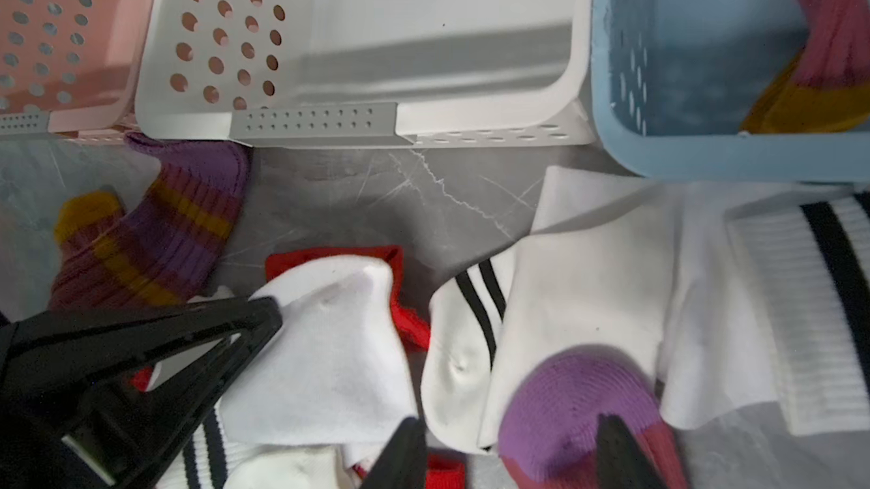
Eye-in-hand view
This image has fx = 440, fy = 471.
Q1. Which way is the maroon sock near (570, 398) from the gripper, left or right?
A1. Right

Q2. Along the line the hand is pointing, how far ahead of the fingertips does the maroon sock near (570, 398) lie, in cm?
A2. About 5.8 cm

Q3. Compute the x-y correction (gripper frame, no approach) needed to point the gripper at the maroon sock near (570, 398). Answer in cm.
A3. Right 2.8 cm and down 5.8 cm

